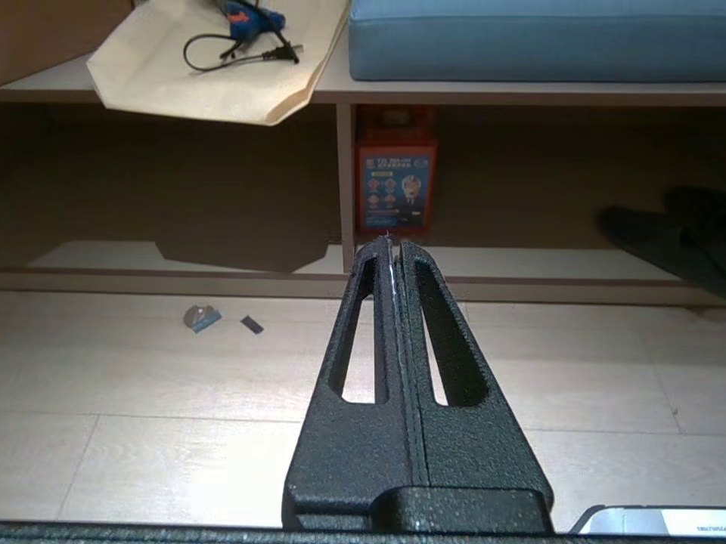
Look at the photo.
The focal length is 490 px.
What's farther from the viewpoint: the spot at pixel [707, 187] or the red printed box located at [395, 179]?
the spot at pixel [707, 187]

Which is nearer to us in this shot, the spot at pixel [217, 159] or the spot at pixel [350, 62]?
the spot at pixel [350, 62]

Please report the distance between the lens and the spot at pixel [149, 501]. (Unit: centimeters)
about 69.3 centimeters

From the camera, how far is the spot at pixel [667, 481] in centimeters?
about 72.7 centimeters

